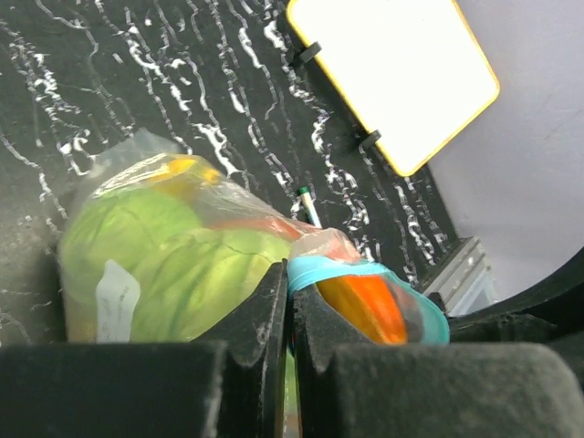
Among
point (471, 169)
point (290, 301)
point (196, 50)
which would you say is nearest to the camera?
point (290, 301)

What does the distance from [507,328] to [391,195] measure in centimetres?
44.6

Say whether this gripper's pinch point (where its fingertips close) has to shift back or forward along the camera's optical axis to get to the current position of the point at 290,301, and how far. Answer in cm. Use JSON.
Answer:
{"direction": "back", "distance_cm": 3.5}

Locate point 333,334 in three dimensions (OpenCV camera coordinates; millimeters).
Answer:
(9, 24, 82)

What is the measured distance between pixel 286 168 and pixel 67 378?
0.460 m

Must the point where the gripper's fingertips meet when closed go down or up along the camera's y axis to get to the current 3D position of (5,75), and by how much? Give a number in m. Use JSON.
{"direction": "up", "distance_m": 0.136}

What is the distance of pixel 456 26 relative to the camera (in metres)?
0.558

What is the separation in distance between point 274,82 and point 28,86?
27.1 cm

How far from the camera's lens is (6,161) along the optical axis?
0.999ft

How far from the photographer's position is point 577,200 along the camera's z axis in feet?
1.987

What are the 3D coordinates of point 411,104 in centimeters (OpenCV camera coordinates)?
(17.3, -16.6, 57.0)

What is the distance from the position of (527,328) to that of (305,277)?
0.117 meters

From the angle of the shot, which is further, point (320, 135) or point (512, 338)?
point (320, 135)

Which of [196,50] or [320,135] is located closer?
[196,50]

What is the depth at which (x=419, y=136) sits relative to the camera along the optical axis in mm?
587

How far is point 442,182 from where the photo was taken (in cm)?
71.3

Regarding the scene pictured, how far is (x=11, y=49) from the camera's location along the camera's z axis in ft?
1.056

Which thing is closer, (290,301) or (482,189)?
(290,301)

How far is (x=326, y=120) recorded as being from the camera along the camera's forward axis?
54.9 centimetres

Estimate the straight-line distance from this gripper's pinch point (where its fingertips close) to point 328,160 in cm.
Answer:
40.4

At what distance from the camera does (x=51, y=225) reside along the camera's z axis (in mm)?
315

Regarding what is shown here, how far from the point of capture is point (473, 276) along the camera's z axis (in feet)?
2.373

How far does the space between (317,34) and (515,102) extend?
0.335 m

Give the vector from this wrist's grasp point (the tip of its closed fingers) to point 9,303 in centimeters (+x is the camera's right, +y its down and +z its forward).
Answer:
(-20.7, 4.2, 13.9)

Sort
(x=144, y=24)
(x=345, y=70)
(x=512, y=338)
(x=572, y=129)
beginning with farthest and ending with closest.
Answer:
(x=572, y=129), (x=345, y=70), (x=144, y=24), (x=512, y=338)

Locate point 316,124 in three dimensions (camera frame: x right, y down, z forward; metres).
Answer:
(0.033, -0.128, 0.535)

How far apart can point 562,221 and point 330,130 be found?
41.2cm
